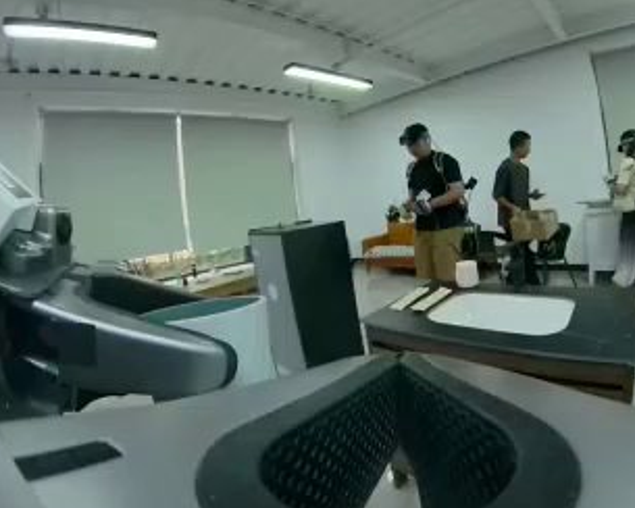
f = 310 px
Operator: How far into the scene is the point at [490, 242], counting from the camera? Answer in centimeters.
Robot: The camera sees the point at [490, 242] at a depth of 281.3 cm.
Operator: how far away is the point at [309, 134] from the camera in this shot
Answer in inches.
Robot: Looking through the camera, the point at [309, 134] is about 184.4 in away.
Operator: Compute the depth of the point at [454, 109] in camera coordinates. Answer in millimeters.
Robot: Relative to the camera, the point at [454, 109] sits at a depth of 3378 mm.
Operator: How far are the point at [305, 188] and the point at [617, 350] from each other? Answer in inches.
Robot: Taking depth into account, the point at [305, 188] and the point at [617, 350] are 180.4 in apart.
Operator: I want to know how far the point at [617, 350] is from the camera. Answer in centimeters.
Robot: Relative to the camera, the point at [617, 350] sits at a depth of 47.0 cm.
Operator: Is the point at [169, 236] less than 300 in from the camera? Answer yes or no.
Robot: Yes
